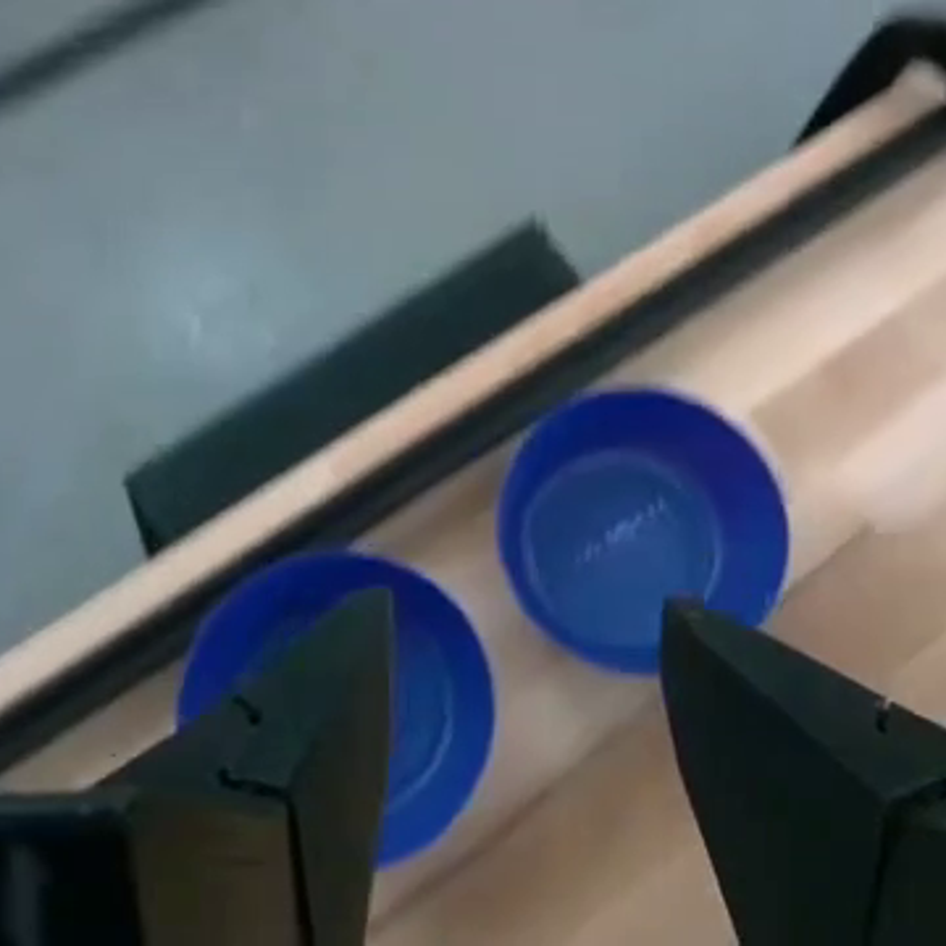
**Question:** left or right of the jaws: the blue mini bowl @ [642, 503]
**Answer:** For alignment with the blue mini bowl @ [642, 503], the direction of travel is right.

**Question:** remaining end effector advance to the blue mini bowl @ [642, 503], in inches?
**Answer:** The fingertips would come level with the blue mini bowl @ [642, 503] after a forward move of 10.4 in.

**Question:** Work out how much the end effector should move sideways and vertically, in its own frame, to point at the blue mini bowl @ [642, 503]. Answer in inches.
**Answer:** Aligning the claw with the blue mini bowl @ [642, 503] in the end effector's frame takes 2.8 in to the right and 3.4 in down.

